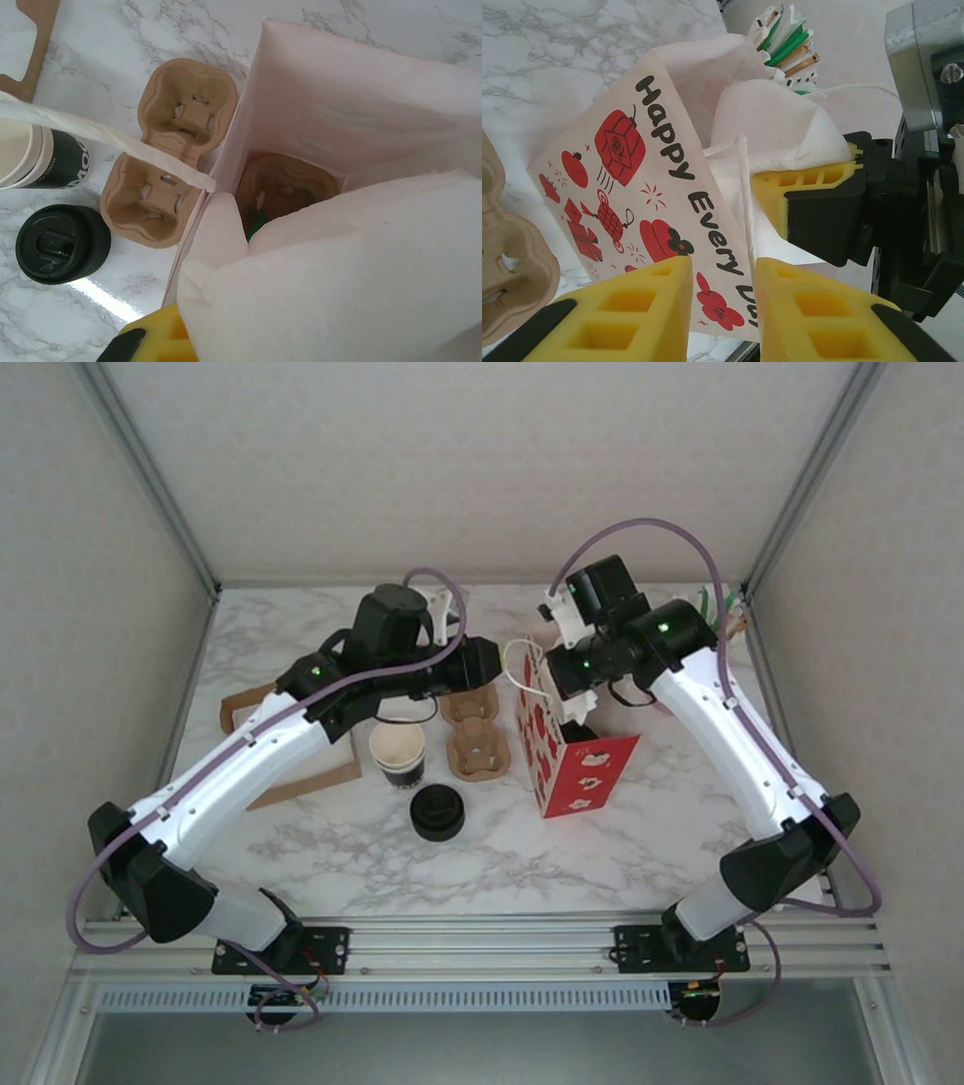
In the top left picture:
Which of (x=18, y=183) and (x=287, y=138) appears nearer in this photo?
(x=287, y=138)

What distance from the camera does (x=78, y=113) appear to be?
387 millimetres

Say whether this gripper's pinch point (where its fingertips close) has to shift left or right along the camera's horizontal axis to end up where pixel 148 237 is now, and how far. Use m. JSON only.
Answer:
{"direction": "left", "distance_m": 0.100}

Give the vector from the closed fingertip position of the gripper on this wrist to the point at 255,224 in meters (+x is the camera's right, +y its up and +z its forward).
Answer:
(0.016, -0.012, 0.253)

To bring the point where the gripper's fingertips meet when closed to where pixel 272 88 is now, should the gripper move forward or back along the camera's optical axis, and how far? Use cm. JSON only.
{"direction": "forward", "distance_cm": 5.8}

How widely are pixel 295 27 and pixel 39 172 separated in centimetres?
27.6

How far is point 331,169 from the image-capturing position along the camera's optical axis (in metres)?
0.307

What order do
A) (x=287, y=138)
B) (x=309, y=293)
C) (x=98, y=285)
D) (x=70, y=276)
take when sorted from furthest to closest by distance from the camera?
1. (x=98, y=285)
2. (x=70, y=276)
3. (x=287, y=138)
4. (x=309, y=293)

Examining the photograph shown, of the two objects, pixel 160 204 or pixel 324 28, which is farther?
pixel 324 28

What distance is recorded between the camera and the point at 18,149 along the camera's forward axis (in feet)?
0.833

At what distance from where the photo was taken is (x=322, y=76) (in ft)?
0.420

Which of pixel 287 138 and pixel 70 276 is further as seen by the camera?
pixel 70 276

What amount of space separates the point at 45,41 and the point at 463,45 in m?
0.552

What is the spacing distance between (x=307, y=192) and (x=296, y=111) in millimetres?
185

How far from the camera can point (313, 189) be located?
335 millimetres

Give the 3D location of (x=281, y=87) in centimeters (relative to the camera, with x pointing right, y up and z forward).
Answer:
(2.0, 4.8, 14.7)

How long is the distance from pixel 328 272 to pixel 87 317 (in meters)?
0.386

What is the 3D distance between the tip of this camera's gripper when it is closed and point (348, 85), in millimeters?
97

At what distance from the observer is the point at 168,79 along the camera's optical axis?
34.9 cm

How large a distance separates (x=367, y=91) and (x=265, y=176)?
0.706 feet

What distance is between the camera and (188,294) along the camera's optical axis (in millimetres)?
68

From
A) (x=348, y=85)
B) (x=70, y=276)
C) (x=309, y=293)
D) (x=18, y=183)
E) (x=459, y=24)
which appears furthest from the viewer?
(x=459, y=24)

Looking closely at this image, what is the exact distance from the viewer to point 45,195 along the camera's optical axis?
37.5 centimetres

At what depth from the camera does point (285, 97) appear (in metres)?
0.158

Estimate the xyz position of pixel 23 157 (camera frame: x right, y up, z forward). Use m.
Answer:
(-0.187, 0.023, 0.253)

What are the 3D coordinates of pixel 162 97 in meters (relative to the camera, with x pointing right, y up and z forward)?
(-0.092, 0.101, 0.346)
